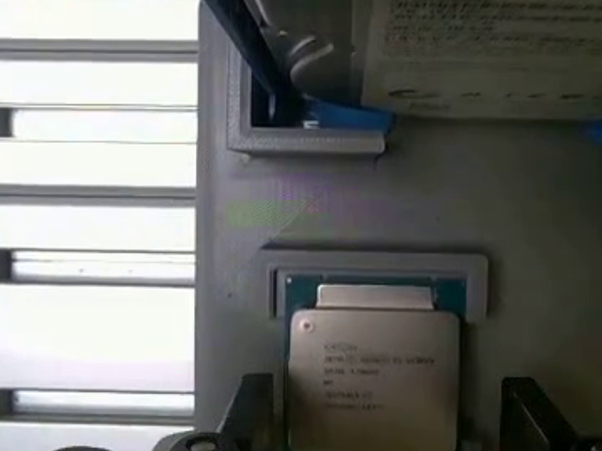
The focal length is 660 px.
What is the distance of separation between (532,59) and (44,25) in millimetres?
141

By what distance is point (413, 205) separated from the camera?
0.172m

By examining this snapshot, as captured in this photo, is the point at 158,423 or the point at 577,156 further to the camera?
the point at 158,423

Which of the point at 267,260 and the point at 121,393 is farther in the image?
the point at 121,393

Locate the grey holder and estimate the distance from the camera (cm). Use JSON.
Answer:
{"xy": [475, 282], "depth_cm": 16.2}

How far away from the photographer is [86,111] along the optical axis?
0.605ft

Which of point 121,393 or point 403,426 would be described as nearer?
point 403,426

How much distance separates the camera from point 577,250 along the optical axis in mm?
170

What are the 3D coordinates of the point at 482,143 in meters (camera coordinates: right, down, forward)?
(0.047, -0.021, 0.170)

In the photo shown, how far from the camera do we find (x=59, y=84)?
0.185m

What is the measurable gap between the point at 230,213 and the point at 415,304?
0.175 feet

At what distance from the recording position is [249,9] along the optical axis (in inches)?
3.32

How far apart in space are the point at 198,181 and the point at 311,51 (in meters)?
0.086

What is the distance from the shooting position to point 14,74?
0.609ft

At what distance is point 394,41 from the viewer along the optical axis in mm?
87

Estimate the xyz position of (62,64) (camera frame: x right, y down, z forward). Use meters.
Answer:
(-0.066, -0.045, 0.184)

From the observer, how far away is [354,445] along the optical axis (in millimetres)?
163

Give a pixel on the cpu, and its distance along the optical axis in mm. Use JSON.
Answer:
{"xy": [373, 378], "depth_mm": 162}

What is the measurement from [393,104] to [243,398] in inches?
2.72
